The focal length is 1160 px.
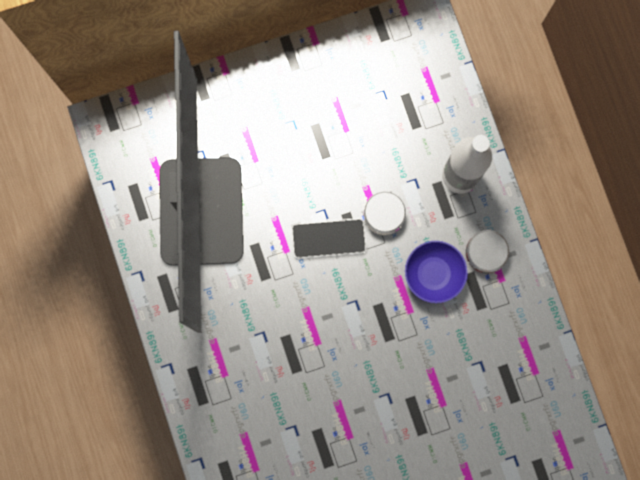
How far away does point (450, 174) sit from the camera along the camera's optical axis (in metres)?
2.278

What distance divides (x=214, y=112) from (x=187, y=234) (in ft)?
1.435

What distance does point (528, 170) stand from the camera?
304.8 cm

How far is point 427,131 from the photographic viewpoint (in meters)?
2.399

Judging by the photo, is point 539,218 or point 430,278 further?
point 539,218

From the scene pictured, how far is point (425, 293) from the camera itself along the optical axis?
2337 millimetres

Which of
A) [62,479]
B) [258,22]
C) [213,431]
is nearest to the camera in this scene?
[213,431]

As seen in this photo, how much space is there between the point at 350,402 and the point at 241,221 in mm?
426

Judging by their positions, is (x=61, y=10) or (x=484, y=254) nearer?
(x=61, y=10)

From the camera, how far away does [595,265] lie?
301.4 centimetres

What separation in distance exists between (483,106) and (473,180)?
9.16 inches

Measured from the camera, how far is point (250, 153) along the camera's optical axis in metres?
2.391

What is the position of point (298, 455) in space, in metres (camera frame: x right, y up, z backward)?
(-0.043, -0.428, -2.309)

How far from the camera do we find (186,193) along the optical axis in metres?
2.052

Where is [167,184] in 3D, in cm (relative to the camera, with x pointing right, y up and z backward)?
(-31.1, 11.3, -237.2)

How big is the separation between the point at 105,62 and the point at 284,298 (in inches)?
24.15

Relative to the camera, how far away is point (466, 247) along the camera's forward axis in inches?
92.58

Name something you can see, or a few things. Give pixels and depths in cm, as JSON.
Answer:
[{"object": "bowl", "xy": [436, 271], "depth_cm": 235.5}]
